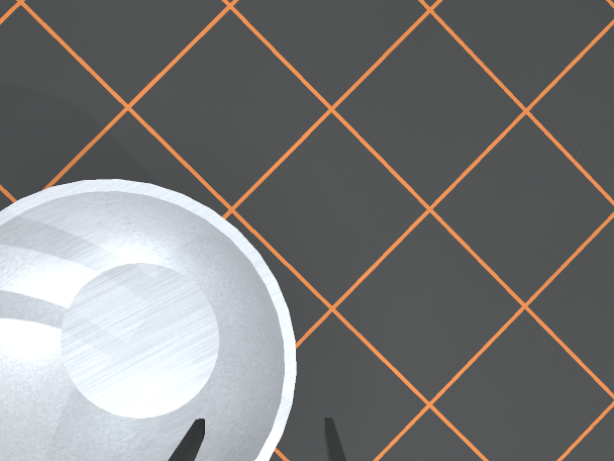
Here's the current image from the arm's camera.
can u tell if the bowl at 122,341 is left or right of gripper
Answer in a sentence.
To bring the tool in line with the bowl at 122,341, nudge it left.
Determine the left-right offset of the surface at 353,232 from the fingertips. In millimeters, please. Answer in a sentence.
The lateral move that lines the hand up with the surface at 353,232 is 28 millimeters right.
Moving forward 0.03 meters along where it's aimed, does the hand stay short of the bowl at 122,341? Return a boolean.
False
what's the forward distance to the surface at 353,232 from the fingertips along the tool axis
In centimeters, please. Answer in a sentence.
Along the tool axis, the surface at 353,232 sits beyond the tool tip by 2.3 centimeters.
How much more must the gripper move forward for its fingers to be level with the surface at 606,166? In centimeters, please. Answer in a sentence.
The surface at 606,166 lies ahead of the gripper tips, along the gripper axis, by 2.9 centimeters.
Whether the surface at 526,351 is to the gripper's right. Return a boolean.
True
